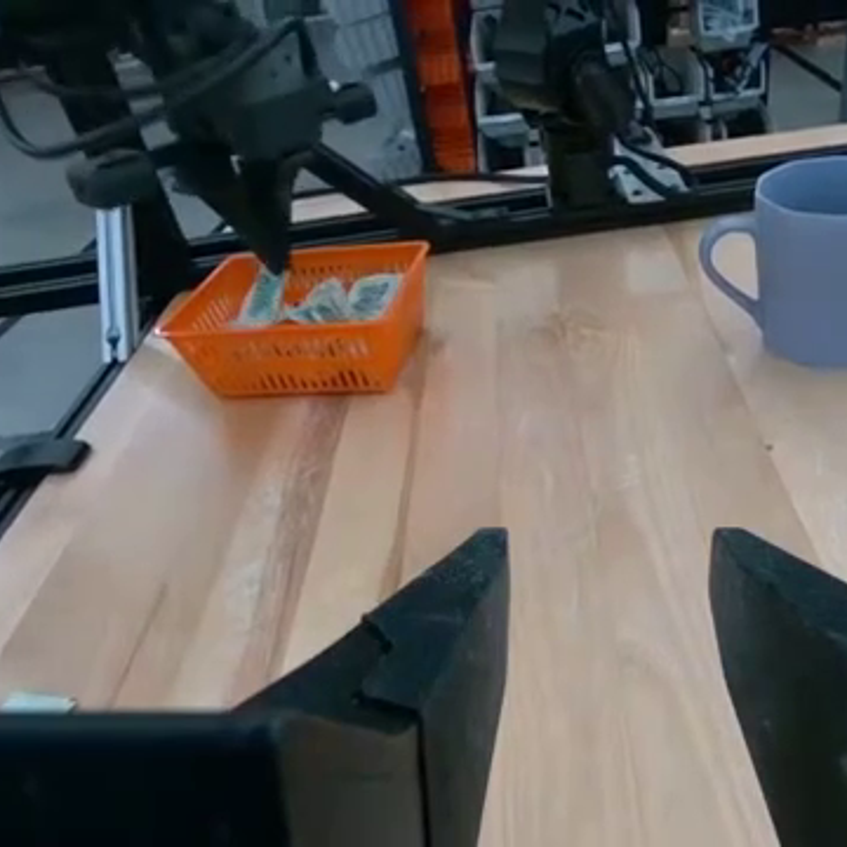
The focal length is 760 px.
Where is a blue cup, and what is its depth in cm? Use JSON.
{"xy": [836, 219], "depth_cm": 37.7}
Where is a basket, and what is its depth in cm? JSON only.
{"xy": [290, 356], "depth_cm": 46.7}
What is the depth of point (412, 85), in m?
2.422
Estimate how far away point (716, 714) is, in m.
0.281
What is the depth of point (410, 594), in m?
0.082
